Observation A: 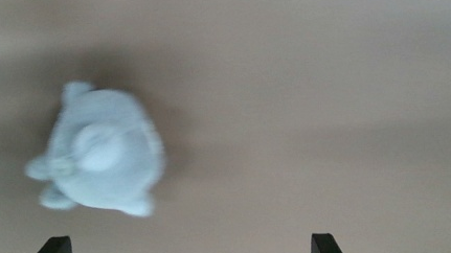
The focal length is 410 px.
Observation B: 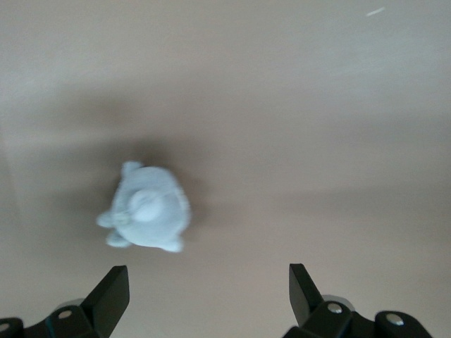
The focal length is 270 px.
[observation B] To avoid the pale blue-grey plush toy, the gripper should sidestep right.
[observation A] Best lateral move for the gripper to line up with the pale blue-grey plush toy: left.
